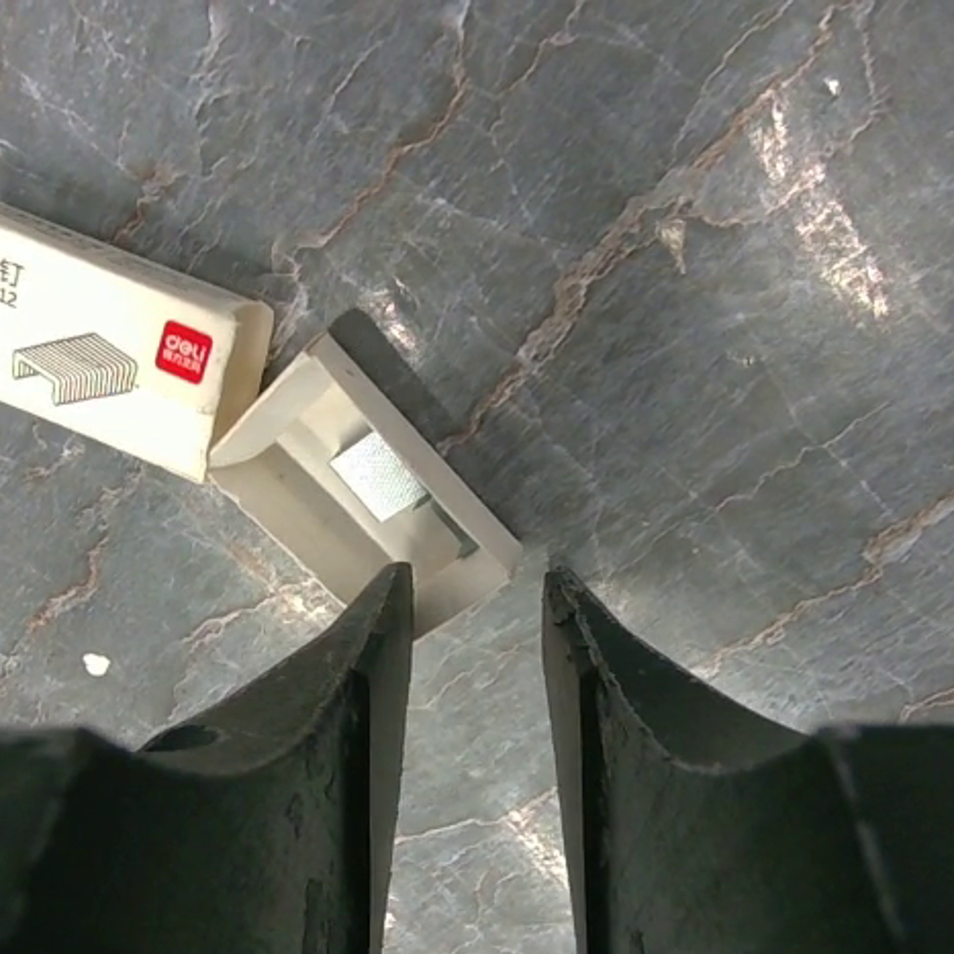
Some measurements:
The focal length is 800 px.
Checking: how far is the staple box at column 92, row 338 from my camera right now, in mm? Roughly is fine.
~130mm.

